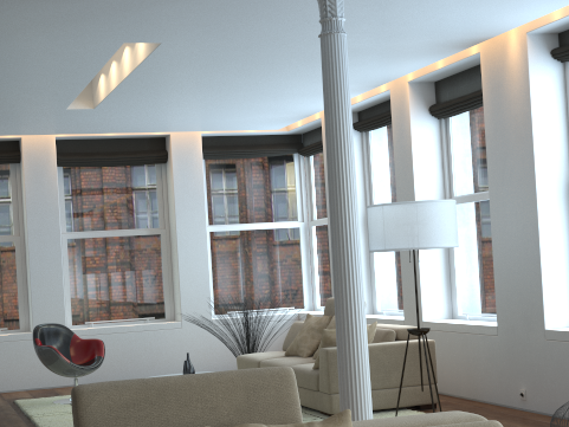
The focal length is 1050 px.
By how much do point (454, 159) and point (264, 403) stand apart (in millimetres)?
6996

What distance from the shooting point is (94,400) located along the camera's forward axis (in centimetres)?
342

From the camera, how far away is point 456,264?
10.3 metres

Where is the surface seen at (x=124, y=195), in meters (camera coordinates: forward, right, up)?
(13.10, -2.01, 0.22)

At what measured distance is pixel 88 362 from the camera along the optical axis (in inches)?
429

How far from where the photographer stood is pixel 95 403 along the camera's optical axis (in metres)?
3.42

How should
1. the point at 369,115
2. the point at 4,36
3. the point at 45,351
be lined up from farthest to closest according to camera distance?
1. the point at 369,115
2. the point at 45,351
3. the point at 4,36

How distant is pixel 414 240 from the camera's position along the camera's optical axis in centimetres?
804

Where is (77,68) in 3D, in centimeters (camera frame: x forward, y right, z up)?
(847, -168, 118)

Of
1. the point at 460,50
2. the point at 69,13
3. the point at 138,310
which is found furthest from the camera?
the point at 138,310

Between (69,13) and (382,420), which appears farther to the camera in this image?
(69,13)

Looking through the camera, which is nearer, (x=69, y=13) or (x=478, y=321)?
(x=69, y=13)

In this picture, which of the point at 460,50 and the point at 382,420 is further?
the point at 460,50

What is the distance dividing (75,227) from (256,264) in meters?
2.39

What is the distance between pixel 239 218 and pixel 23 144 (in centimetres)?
294

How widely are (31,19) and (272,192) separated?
719 centimetres

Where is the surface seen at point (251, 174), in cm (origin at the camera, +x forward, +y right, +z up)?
(1368, -44, 51)

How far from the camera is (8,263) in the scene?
12.5m

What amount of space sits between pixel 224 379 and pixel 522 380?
5522 mm

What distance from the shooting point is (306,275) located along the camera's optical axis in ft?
45.3

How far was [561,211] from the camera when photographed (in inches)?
331

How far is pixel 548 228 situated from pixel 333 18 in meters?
3.18

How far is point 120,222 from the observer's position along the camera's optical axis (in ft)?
42.8
